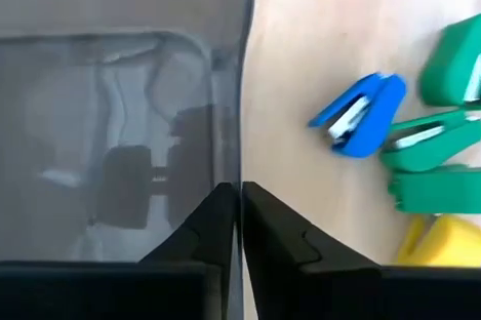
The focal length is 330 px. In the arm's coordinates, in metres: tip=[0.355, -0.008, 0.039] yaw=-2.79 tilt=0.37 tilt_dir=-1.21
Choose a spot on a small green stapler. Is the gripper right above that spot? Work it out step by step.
Small green stapler: at (428, 138)
Spot straight below the gripper: (226, 181)
Error right in the picture ≈ 0.086 m
Error up in the picture ≈ 0.019 m
Picture right, in the arm's axes = (cos(yaw), sin(yaw)) = (cos(-2.79), sin(-2.79)) = (-0.939, -0.344)
Picture up, in the arm's axes = (-sin(yaw), cos(yaw)) = (0.344, -0.939)
Move = error right × picture right + error up × picture up = 0.086 × (-0.939, -0.344) + 0.019 × (0.344, -0.939) = (-0.074, -0.047) m
Target = tip + move = (0.355, -0.008) + (-0.074, -0.047) = (0.281, -0.055) m
Length of the move = √((-0.074)² + (-0.047)²) = 0.088 m
Lined up (within 0.02 m)? 0.088 ≥ 0.02, so no
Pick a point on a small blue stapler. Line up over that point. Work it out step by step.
Small blue stapler: at (361, 110)
Spot straight below the gripper: (226, 181)
Error right in the picture ≈ 0.057 m
Error up in the picture ≈ 0.031 m
Picture right, in the arm's axes = (cos(yaw), sin(yaw)) = (cos(-2.79), sin(-2.79)) = (-0.939, -0.344)
Picture up, in the arm's axes = (-sin(yaw), cos(yaw)) = (0.344, -0.939)
Move = error right × picture right + error up × picture up = 0.057 × (-0.939, -0.344) + 0.031 × (0.344, -0.939) = (-0.043, -0.049) m
Target = tip + move = (0.355, -0.008) + (-0.043, -0.049) = (0.312, -0.057) m
Length of the move = √((-0.043)² + (-0.049)²) = 0.065 m
Already lined up (within 0.02 m)? 0.065 ≥ 0.02, so no
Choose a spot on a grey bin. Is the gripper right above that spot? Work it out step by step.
Grey bin: at (58, 72)
Spot straight below the gripper: (226, 181)
Error right in the picture ≈ -0.079 m
Error up in the picture ≈ 0.052 m
Picture right, in the arm's axes = (cos(yaw), sin(yaw)) = (cos(-2.79), sin(-2.79)) = (-0.939, -0.344)
Picture up, in the arm's axes = (-sin(yaw), cos(yaw)) = (0.344, -0.939)
Move = error right × picture right + error up × picture up = -0.079 × (-0.939, -0.344) + 0.052 × (0.344, -0.939) = (0.092, -0.022) m
Target = tip + move = (0.355, -0.008) + (0.092, -0.022) = (0.447, -0.030) m
Length of the move = √(0.092² + (-0.022)²) = 0.095 m
Lined up (within 0.02 m)? 0.095 ≥ 0.02, so no
